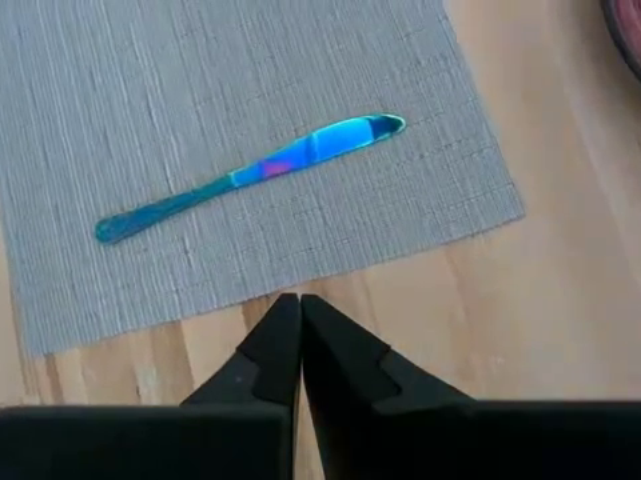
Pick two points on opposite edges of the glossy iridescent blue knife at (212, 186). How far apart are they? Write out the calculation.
True size ~ 22.7 cm
Endpoints: (95, 232), (397, 116)
Apparent size = sqrt((397 - 95)**2 + (232 - 116)**2) = 324 px
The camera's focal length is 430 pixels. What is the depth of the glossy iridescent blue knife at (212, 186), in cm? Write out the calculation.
Depth = focal length * true size / apparent size = 430 * 22.7 / 324 = 30.1 cm
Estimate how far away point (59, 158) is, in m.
0.338
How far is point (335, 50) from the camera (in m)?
0.282
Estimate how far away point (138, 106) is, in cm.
32.0
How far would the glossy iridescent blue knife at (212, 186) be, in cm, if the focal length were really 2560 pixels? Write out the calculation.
Depth = focal length * true size / apparent size = 2560 * 22.7 / 324 = 179.4 cm
